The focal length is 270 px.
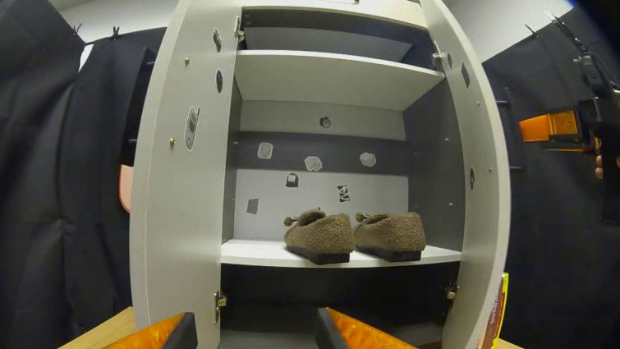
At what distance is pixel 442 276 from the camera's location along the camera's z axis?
514mm

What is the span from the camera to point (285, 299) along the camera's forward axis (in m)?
0.70

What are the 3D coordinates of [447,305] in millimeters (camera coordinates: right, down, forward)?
(323, 308, 459)

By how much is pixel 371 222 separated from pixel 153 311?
40.9 cm

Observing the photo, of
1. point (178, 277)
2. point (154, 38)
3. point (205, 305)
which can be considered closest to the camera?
point (178, 277)

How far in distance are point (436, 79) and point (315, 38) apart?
34.0cm

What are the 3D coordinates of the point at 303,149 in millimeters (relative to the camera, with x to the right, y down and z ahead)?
(-17, -77, 722)

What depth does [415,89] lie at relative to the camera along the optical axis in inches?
24.38

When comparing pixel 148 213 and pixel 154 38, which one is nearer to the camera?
pixel 148 213

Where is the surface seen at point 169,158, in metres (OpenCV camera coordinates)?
(-0.120, -0.018, 0.203)

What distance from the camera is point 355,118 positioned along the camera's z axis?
29.60 inches

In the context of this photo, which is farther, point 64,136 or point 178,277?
point 64,136

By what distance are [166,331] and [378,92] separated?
0.71 meters

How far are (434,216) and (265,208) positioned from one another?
442mm

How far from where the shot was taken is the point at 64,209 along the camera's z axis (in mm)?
645

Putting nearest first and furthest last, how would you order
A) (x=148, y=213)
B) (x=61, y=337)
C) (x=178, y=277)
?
1. (x=148, y=213)
2. (x=178, y=277)
3. (x=61, y=337)

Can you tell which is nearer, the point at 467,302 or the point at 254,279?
the point at 467,302

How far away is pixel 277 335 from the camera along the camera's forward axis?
507 millimetres

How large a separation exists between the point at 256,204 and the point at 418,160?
1.538 ft

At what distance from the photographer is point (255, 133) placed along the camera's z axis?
2.324 ft

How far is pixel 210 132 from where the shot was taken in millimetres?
337

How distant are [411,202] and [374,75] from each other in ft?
1.32

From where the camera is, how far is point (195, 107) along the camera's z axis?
0.877 ft
